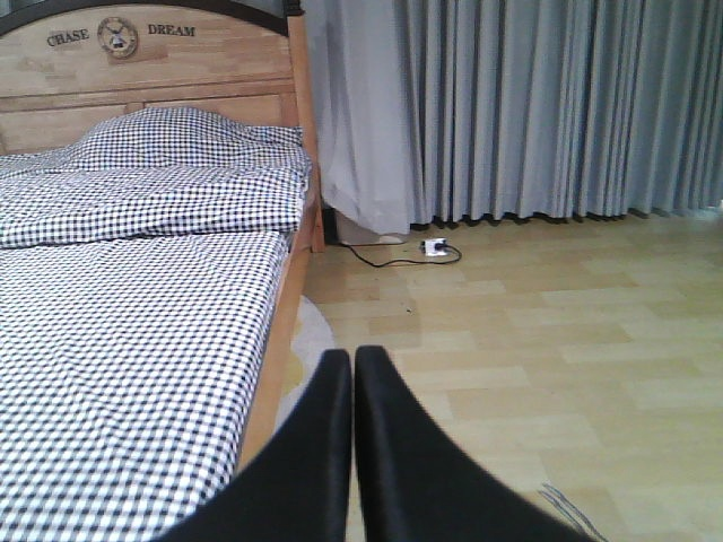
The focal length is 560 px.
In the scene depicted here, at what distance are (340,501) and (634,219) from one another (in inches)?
118.95

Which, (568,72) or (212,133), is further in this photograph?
(568,72)

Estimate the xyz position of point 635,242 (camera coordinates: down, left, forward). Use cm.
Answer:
(-1.9, -126.6, 250.2)

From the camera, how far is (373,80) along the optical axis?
2.43 meters

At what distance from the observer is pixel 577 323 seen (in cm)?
190.8

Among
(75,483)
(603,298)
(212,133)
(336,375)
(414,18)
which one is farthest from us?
(414,18)

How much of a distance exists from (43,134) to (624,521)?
2468 millimetres

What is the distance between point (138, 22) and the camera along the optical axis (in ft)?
7.38

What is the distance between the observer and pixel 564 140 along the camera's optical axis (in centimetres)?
258.8

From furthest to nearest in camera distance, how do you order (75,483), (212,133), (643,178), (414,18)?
(643,178), (414,18), (212,133), (75,483)

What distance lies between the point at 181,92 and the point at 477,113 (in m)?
1.30

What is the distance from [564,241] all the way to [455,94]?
0.83 meters

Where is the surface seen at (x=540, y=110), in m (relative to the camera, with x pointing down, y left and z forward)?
(-0.625, -0.874, 2.577)

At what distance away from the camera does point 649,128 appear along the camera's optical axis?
8.546 feet

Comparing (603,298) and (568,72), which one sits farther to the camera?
(568,72)

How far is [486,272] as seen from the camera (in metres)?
2.30

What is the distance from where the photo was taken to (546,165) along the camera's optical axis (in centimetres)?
268.5

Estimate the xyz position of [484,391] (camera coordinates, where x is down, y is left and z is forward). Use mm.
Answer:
(414, -384, 1604)

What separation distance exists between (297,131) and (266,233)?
3.173 ft

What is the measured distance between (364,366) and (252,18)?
237.0 cm

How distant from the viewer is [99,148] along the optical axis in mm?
2125

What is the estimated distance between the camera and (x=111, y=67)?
230.8 cm
